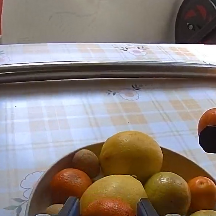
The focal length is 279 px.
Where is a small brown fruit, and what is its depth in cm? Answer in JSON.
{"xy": [85, 163], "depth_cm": 26.2}
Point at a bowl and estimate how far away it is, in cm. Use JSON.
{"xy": [38, 190], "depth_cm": 23.6}
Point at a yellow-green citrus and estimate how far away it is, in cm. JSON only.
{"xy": [166, 192], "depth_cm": 22.9}
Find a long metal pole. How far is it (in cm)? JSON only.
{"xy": [45, 72], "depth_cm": 39.4}
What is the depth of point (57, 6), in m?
1.359
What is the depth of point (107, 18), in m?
1.508
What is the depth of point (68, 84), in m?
0.413
